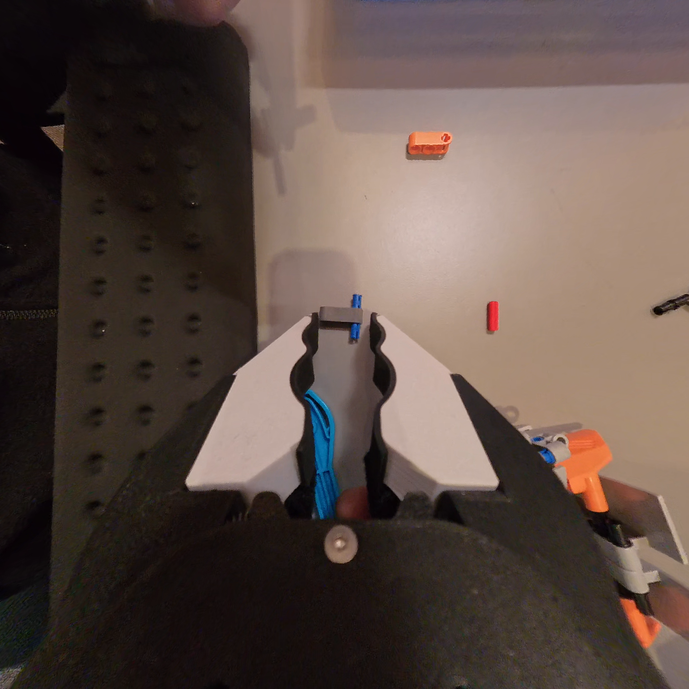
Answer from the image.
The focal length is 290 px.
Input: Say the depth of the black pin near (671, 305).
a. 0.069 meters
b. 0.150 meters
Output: b.
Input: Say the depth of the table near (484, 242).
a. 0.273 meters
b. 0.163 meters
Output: b.
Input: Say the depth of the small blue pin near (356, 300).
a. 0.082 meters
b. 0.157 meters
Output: b.
